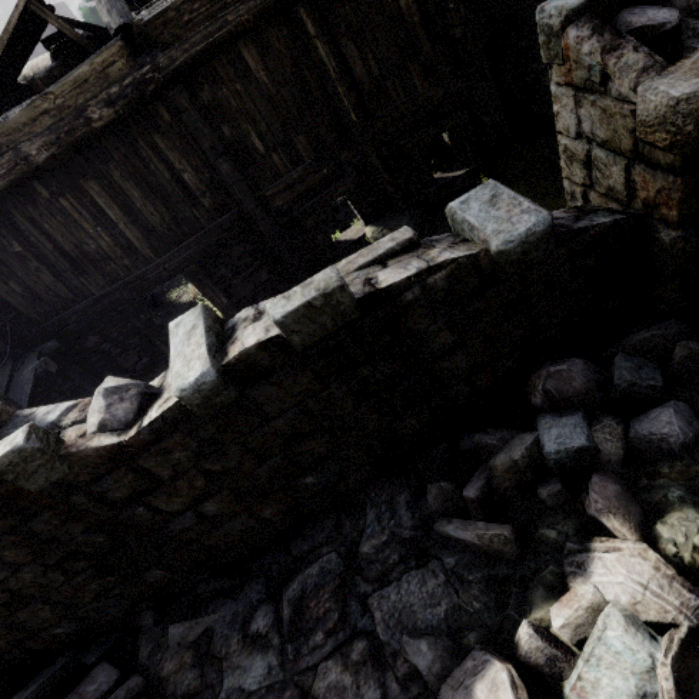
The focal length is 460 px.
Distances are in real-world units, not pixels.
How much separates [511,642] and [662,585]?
1.15 metres

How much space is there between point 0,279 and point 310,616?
792cm

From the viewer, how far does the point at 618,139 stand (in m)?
3.27

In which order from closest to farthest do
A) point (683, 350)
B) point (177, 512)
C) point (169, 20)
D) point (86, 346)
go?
point (683, 350)
point (177, 512)
point (169, 20)
point (86, 346)

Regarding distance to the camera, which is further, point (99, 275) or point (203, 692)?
point (99, 275)

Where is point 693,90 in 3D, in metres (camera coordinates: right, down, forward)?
(1.96, -1.46, 2.55)

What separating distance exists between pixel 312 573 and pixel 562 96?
15.4ft

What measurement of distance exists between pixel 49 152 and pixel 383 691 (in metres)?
8.49

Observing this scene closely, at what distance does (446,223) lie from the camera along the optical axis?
9108mm

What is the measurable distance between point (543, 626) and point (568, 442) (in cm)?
130

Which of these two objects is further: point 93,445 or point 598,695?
point 93,445

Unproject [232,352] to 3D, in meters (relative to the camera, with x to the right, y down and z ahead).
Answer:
(-0.81, 0.02, 3.21)

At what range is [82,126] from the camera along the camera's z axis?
7323 mm

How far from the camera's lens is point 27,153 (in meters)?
7.33

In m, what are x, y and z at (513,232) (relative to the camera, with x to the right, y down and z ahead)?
(1.15, -0.81, 3.15)

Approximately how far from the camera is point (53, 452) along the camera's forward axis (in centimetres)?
326

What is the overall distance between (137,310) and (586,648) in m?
8.97

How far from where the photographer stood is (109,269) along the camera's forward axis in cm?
866

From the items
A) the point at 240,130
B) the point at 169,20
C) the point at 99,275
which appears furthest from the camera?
the point at 99,275

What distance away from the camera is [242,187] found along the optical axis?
8383 millimetres

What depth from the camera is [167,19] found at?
6958mm

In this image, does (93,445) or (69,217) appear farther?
(69,217)

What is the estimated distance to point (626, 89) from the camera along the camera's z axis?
2.94 m
